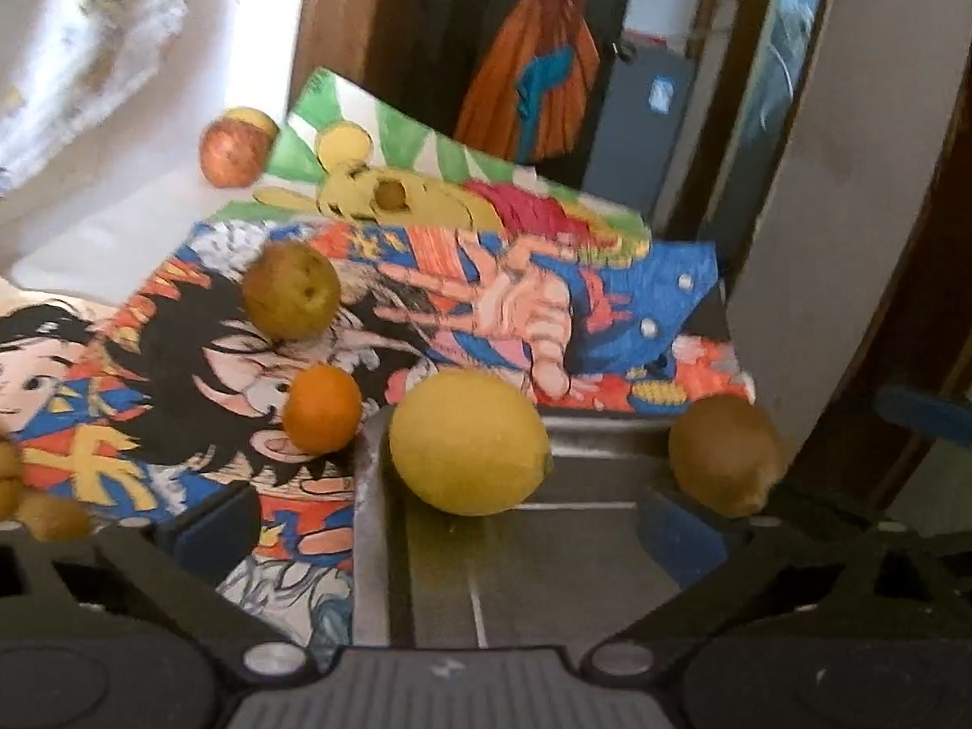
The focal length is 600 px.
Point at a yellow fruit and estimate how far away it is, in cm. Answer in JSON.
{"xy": [468, 438], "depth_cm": 20.0}
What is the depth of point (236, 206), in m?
0.447
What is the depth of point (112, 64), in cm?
31.9
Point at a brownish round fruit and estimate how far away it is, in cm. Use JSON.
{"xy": [290, 287], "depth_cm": 27.8}
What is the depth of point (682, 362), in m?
0.348
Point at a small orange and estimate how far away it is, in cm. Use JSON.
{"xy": [322, 414], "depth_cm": 23.0}
